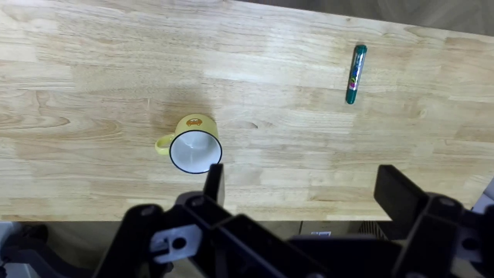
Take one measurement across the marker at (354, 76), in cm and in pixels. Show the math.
Real size: about 11.9 cm
Endpoints: (348, 103), (362, 44)
Apparent size = sqrt((362 - 348)^2 + (103 - 44)^2) = 61 px
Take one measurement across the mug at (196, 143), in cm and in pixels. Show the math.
Real size: about 10.7 cm
Endpoints: (173, 163), (216, 126)
Apparent size = sqrt((216 - 173)^2 + (163 - 126)^2) = 57 px
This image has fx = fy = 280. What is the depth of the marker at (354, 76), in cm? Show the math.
Distance from the camera = focal length * real size / apparent size = 280 * 11.9 / 61 = 54.6 cm
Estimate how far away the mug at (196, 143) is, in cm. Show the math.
Distance from the camera = focal length * real size / apparent size = 280 * 10.7 / 57 = 52.6 cm
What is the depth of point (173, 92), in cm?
55.0
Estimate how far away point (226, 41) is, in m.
0.514
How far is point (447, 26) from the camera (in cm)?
137.1
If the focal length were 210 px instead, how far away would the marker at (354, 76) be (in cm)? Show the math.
Distance from the camera = focal length * real size / apparent size = 210 * 11.9 / 61 = 41.0 cm
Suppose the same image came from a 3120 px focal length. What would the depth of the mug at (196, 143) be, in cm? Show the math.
Distance from the camera = focal length * real size / apparent size = 3120 * 10.7 / 57 = 585.7 cm
